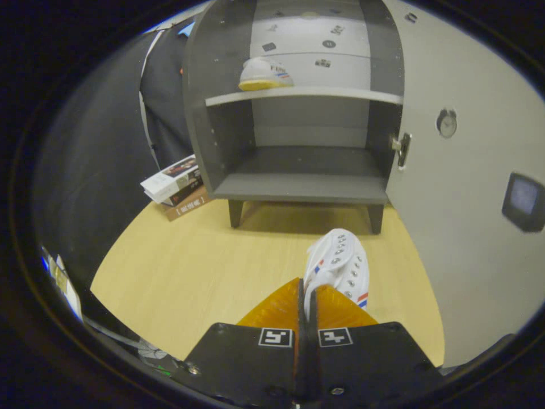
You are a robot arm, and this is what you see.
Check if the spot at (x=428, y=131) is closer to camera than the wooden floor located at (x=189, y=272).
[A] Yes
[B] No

[A] Yes

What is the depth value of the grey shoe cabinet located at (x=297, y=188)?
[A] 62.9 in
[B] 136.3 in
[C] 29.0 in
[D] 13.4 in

[D] 13.4 in

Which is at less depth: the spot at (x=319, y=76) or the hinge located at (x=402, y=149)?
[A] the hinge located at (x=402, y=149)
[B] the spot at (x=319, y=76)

[A] the hinge located at (x=402, y=149)

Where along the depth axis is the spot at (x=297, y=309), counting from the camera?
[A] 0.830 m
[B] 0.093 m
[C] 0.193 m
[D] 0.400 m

[B] 0.093 m

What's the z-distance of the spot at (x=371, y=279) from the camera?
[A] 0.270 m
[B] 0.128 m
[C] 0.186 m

[A] 0.270 m

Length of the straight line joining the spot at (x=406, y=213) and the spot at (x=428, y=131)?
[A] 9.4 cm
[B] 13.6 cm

[B] 13.6 cm

